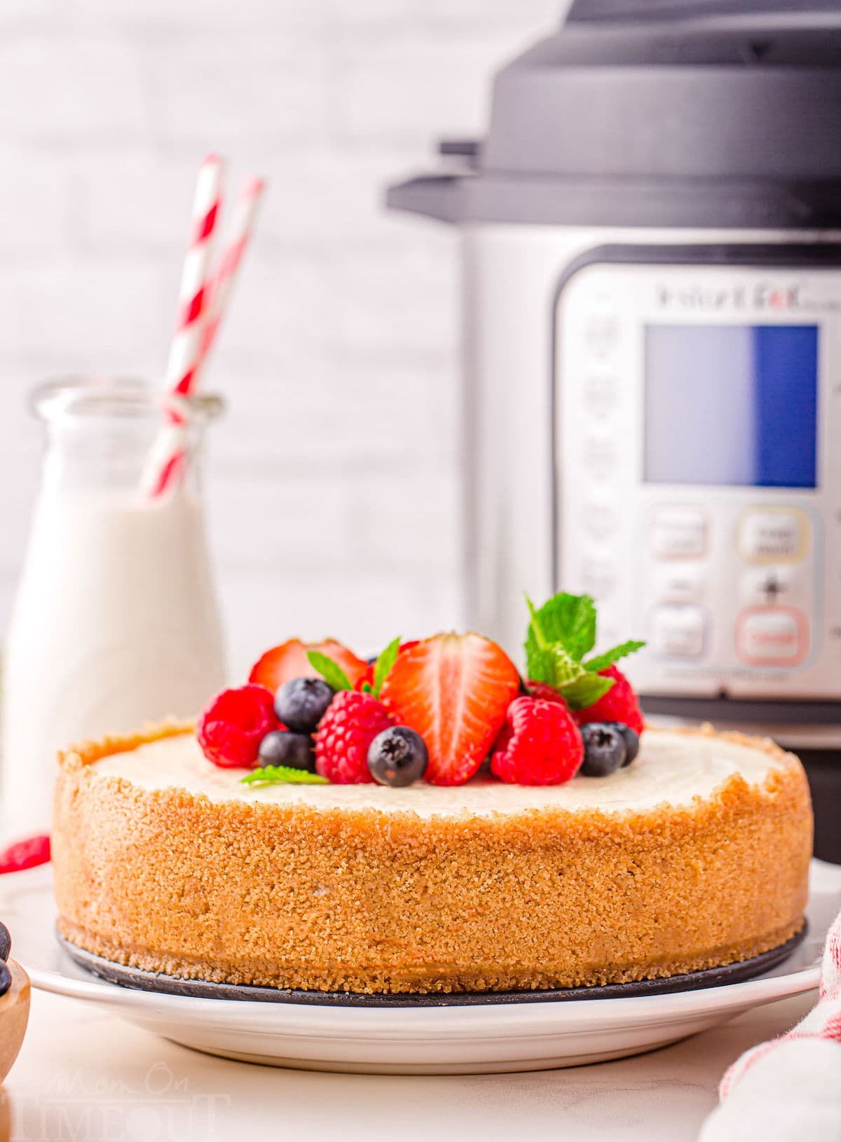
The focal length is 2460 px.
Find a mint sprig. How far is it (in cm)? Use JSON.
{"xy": [569, 649], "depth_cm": 61.2}
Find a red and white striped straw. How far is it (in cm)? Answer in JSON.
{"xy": [186, 322], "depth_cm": 76.6}
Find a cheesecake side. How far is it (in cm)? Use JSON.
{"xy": [424, 884], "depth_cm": 55.5}
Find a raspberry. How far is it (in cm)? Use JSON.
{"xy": [349, 736], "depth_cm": 59.0}
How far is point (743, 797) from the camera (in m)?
0.582
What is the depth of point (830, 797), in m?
0.709
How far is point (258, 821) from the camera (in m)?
0.562
